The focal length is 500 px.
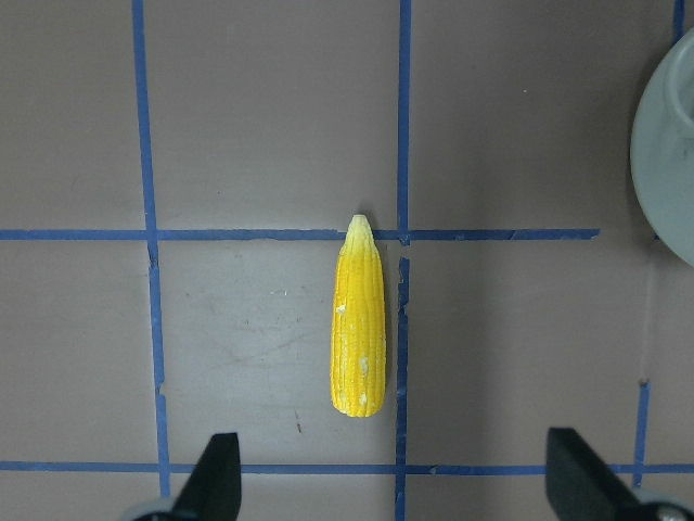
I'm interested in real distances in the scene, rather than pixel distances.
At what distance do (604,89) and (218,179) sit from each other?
0.359 m

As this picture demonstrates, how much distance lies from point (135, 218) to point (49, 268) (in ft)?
0.319

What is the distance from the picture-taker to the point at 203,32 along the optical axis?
1.462 feet

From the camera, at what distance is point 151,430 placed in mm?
501

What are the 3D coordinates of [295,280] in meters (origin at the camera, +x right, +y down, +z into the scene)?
(-0.052, 0.017, 0.479)

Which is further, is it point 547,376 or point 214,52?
point 547,376

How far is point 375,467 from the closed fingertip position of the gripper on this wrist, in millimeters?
376

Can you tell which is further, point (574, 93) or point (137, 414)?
point (137, 414)

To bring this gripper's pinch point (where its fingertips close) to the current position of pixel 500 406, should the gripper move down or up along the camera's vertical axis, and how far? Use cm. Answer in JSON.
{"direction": "down", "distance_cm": 8.4}

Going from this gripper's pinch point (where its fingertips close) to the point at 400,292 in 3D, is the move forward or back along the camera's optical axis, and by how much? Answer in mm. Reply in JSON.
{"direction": "forward", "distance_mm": 319}

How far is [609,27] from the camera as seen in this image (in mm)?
443

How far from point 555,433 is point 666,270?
41.2cm

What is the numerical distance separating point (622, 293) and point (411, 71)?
0.288 metres

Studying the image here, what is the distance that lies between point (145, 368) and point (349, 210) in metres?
0.252

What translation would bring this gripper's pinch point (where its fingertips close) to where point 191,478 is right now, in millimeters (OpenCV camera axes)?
(-50, -6, -40)

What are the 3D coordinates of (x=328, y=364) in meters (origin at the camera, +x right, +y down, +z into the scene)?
(-0.021, 0.099, 0.491)

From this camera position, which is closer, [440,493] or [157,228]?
[157,228]

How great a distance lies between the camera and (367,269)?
0.437 metres

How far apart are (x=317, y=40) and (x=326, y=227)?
166mm

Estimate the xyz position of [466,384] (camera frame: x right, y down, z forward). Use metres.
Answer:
(0.114, 0.120, 0.492)

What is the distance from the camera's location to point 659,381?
49.1 centimetres

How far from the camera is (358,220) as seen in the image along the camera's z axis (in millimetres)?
446

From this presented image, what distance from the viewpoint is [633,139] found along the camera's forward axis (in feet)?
1.406

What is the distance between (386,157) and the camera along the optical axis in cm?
46.1

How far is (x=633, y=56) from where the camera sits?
1.463ft
